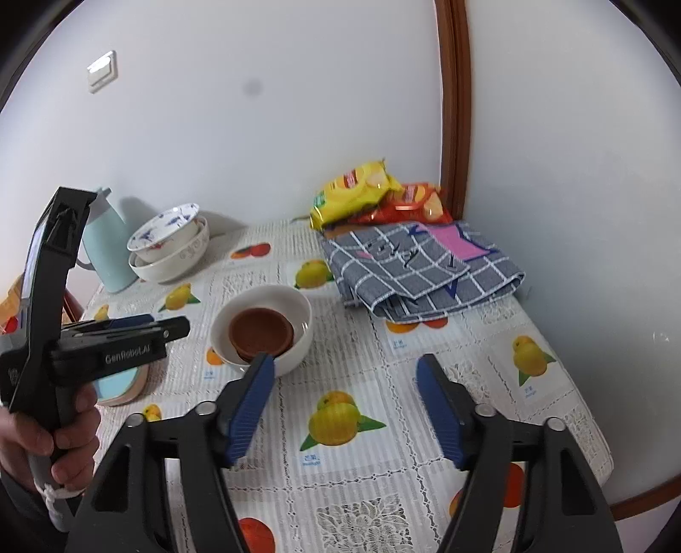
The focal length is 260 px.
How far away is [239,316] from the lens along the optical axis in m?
0.285

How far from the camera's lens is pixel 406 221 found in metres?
0.470

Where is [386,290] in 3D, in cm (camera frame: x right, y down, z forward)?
(4.6, 0.1, 29.3)

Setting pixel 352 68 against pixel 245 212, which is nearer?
pixel 352 68

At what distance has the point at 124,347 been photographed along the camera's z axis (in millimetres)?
102

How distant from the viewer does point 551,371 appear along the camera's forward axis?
0.779 ft

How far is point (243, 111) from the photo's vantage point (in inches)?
16.77

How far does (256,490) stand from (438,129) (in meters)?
0.758

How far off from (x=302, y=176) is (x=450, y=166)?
366mm

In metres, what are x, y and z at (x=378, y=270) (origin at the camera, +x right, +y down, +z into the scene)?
(0.043, -0.026, 0.345)

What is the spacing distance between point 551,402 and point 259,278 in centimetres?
45.9

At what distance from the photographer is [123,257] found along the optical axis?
43.1 cm

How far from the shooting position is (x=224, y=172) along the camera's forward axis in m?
0.500

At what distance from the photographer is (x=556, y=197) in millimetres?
314

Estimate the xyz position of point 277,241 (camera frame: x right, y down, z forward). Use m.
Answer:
(-0.140, -0.099, 0.515)

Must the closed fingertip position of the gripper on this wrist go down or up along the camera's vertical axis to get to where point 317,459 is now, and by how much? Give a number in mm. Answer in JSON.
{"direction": "down", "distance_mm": 127}

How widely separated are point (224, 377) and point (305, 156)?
474 mm

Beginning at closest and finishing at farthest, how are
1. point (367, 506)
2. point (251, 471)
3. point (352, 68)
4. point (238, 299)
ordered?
point (367, 506), point (251, 471), point (238, 299), point (352, 68)

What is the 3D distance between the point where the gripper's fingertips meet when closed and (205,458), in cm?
8.6

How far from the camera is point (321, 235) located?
0.502 metres

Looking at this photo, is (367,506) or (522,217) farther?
(522,217)

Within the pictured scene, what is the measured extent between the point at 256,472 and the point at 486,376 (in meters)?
0.268

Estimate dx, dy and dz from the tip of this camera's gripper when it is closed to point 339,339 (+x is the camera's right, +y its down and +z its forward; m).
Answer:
(-0.009, 0.025, 0.195)

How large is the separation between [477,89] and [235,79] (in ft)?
1.709

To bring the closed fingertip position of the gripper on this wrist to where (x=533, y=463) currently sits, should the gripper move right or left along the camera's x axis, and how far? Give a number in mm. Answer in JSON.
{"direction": "right", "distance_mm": 62}

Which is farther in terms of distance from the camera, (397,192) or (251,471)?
(397,192)

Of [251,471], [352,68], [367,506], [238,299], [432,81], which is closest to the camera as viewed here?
[367,506]
